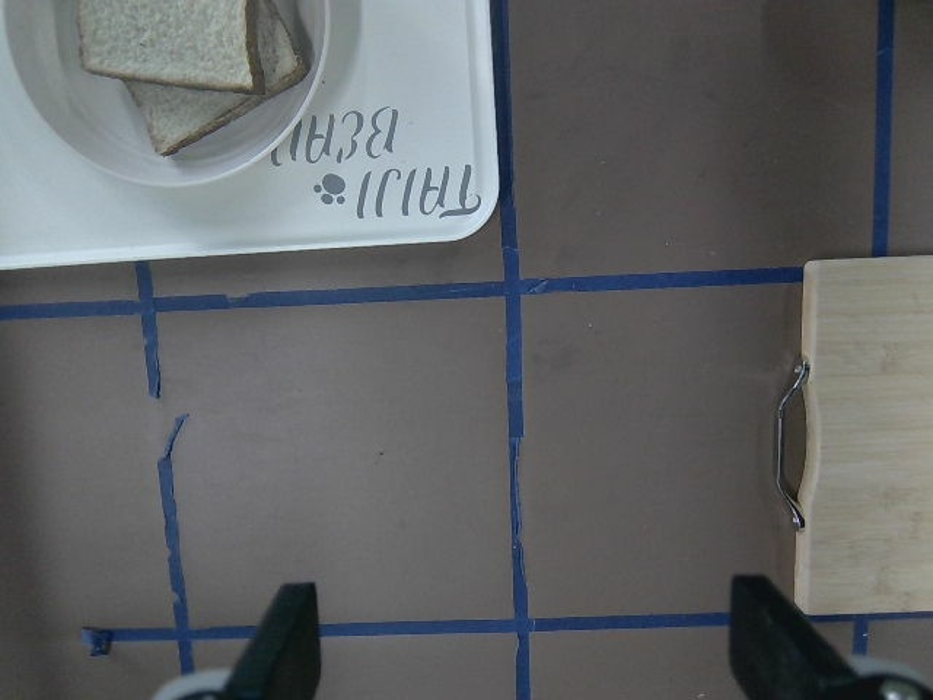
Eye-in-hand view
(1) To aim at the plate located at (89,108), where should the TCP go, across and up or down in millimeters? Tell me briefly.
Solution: 260 millimetres left and 185 millimetres up, then it's aligned.
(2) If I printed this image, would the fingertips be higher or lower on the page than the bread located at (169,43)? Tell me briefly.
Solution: The fingertips are lower in the image.
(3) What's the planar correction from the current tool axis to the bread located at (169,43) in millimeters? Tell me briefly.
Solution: It needs 190 millimetres left and 214 millimetres up.
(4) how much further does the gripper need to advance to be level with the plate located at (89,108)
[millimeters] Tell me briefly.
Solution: Looks like 293 millimetres.
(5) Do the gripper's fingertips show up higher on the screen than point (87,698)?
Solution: Yes.
